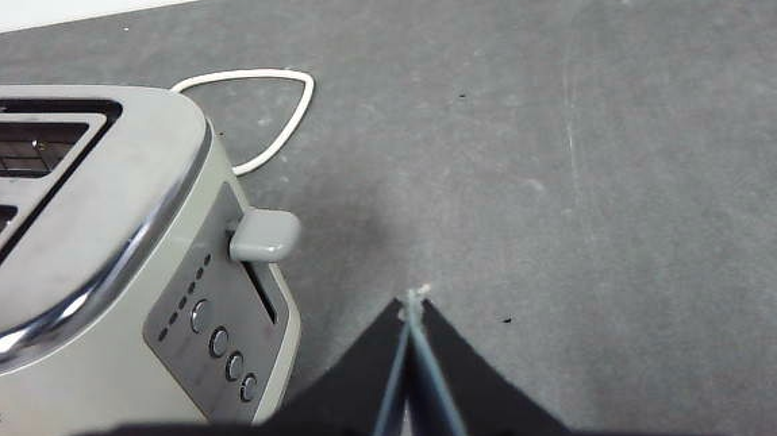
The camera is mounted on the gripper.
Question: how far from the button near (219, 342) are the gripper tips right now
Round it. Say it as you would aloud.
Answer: Seventeen centimetres.

